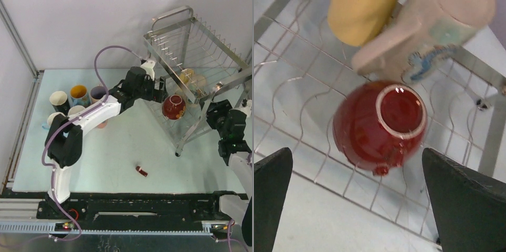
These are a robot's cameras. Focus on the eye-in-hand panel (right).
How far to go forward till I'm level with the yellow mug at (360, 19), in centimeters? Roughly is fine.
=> 19 cm
